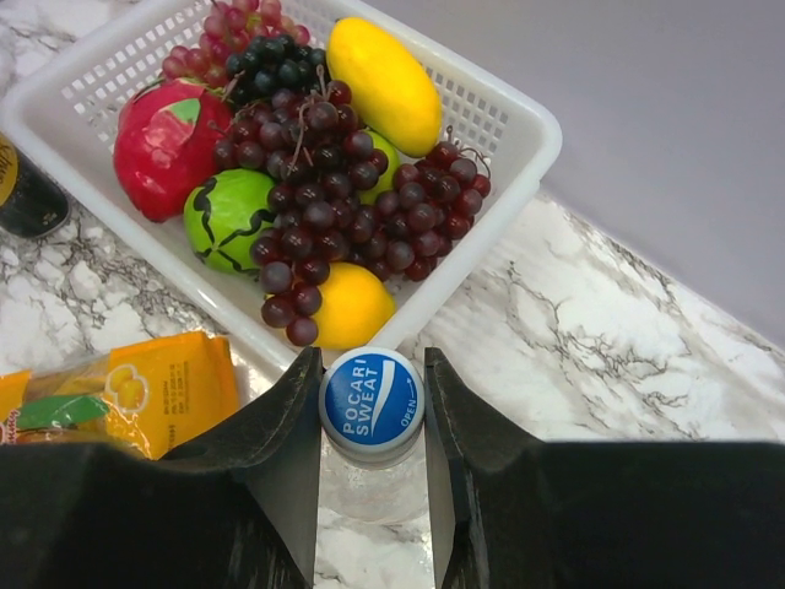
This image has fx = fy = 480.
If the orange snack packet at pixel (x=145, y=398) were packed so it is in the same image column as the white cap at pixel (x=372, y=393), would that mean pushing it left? no
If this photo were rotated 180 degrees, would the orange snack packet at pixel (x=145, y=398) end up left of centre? no
